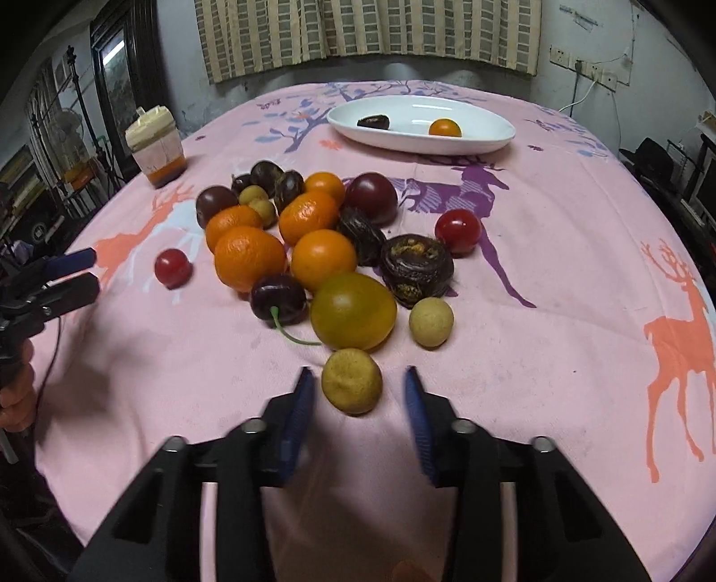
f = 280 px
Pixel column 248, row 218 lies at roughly 17 cm from the camera.
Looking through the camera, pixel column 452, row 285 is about 16 cm away.
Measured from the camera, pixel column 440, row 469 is 6 cm away.
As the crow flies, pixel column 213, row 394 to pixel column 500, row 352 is 15 cm.
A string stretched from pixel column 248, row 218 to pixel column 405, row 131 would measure 26 cm.
